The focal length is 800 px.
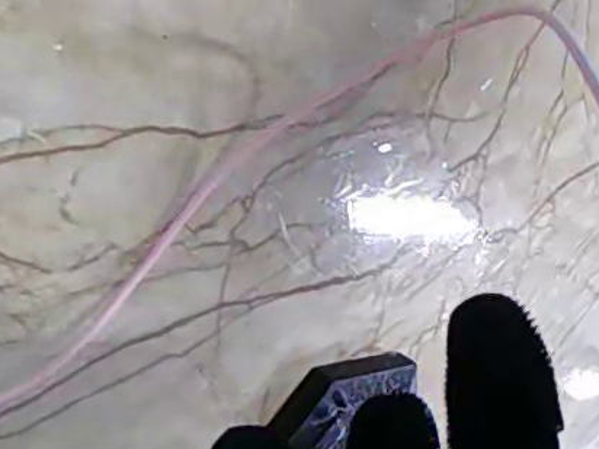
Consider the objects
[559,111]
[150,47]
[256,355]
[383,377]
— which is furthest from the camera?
[559,111]

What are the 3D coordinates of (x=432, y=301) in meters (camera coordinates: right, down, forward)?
(0.055, 0.032, 0.332)

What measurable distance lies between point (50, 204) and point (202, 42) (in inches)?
1.95

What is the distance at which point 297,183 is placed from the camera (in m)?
0.24

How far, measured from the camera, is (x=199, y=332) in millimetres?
244

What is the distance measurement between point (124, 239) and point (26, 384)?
0.135 feet

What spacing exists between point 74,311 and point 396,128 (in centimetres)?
11.3

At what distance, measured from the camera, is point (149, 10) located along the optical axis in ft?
0.62

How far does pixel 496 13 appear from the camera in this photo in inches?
10.82

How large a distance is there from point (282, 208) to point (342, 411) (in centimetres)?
8.9

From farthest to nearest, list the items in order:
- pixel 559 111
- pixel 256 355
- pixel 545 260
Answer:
pixel 545 260 → pixel 559 111 → pixel 256 355

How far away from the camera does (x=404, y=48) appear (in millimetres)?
251

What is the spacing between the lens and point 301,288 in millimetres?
268

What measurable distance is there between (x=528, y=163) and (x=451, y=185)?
0.183ft

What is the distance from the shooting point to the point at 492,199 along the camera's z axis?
1.084ft

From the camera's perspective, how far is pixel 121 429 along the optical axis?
0.788 ft

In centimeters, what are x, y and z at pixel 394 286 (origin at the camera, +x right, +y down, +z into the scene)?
(3.7, 2.4, 30.7)

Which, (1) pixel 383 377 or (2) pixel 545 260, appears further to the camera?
(2) pixel 545 260

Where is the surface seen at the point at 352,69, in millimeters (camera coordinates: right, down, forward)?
(17, -45, 240)

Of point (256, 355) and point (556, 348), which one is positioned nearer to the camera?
point (256, 355)

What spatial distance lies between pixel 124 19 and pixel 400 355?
18.8 cm

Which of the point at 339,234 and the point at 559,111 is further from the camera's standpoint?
the point at 559,111

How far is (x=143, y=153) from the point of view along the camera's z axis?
20.5 cm
